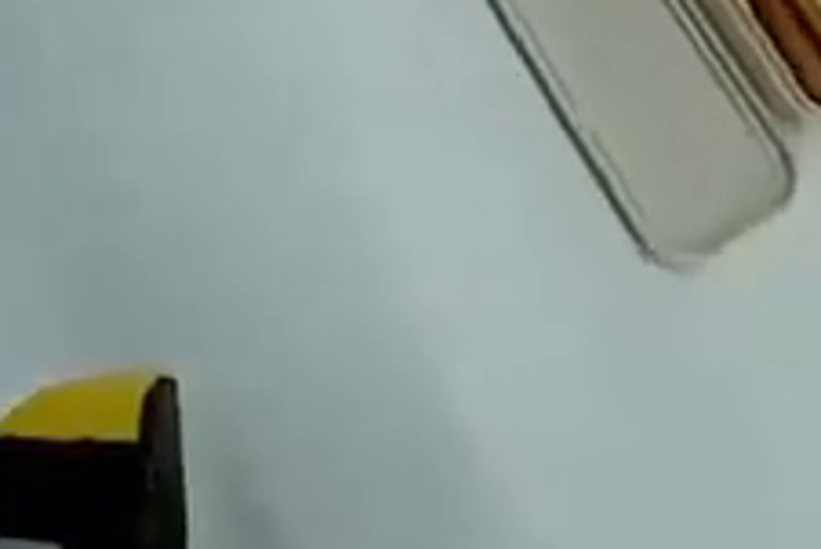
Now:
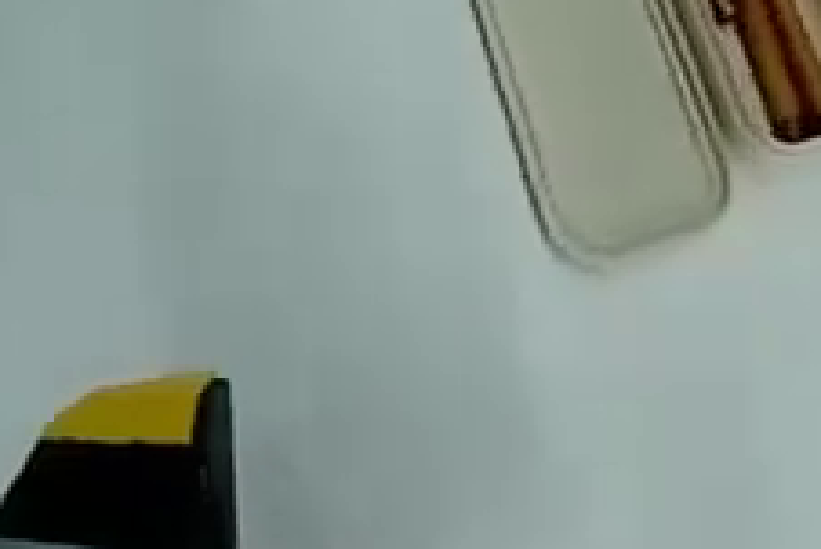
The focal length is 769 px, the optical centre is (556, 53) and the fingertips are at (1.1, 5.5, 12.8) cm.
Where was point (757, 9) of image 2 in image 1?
out of view
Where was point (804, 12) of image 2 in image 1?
out of view
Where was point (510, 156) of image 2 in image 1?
[584, 171]
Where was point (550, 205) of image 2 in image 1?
[637, 213]
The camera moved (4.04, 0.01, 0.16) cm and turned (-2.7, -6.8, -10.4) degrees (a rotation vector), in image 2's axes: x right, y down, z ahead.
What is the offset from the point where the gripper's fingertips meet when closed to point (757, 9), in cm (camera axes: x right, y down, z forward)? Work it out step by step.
Match in image 1: out of view, so can't triangulate
Depth by eye ≈ 22.9 cm
Right of the camera = (x - centre x) × depth / focal length = (757 - 556) × 22.9 / 769 = 6.0 cm
Down from the camera = (y - centre y) × depth / focal length = (9 - 53) × 22.9 / 769 = -1.3 cm
Offset = (right, down, depth) - fingertips = (6.0, -1.3, 22.9) - (1.1, 5.5, 12.8) = (4.9, -6.8, 10.1) cm
Would closing now pinch that exact spot? no
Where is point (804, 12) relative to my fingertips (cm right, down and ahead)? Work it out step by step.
Match in image 1: out of view, so can't triangulate
Depth by eye ≈ 23.0 cm
Right of the camera ≈ 7.7 cm
Down from the camera ≈ -1.3 cm
Offset = (right, down, depth) - fingertips = (7.7, -1.3, 23.0) - (1.1, 5.5, 12.8) = (6.6, -6.8, 10.2) cm
Would closing now pinch that exact spot? no
